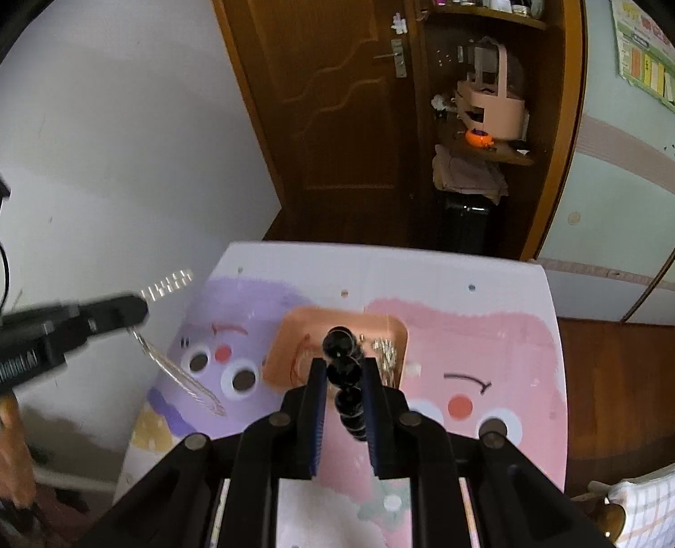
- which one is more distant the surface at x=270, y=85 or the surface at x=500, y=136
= surface at x=270, y=85
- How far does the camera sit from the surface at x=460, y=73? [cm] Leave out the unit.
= 86
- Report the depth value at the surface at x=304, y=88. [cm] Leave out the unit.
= 111
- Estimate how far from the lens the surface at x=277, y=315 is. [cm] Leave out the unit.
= 44
